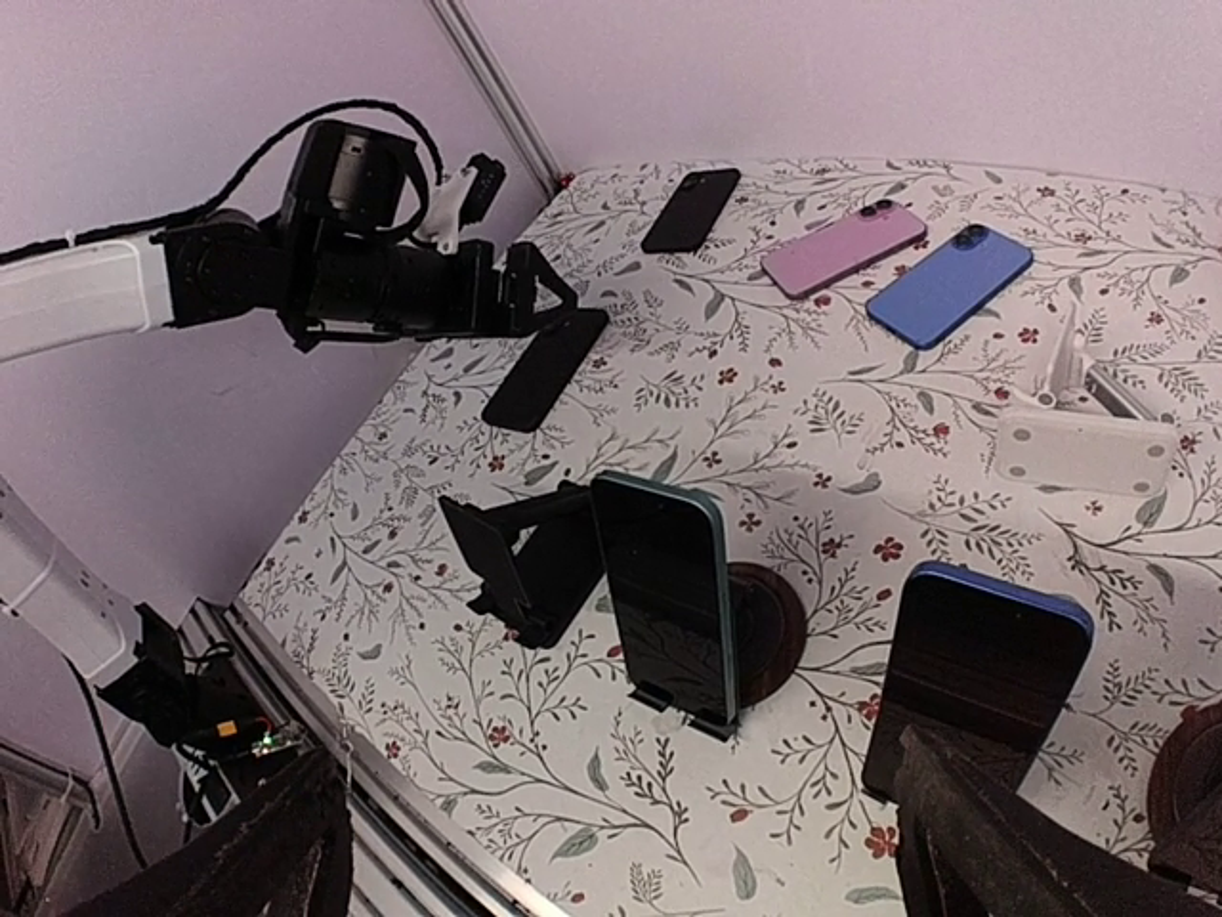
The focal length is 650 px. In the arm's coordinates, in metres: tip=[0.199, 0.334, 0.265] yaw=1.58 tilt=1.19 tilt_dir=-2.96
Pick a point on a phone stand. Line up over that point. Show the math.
Phone stand: pixel (537, 587)
Where the gripper would land: (834, 860)
Error right in the picture ≈ -0.153 m
Error up in the picture ≈ 0.183 m
Picture right, in the arm's axes = (cos(yaw), sin(yaw)) = (cos(1.58), sin(1.58)) = (-0.009, 1.000)
Picture up, in the arm's axes = (-sin(yaw), cos(yaw)) = (-1.000, -0.009)
Move = error right × picture right + error up × picture up = -0.153 × (-0.009, 1.000) + 0.183 × (-1.000, -0.009) = (-0.182, -0.155) m
New position = tip + move = (0.199, 0.334) + (-0.182, -0.155) = (0.017, 0.179) m
Length of the move = √((-0.182)² + (-0.155)²) = 0.239 m
Already lined up (within 0.02 m)? 0.239 ≥ 0.02, so no
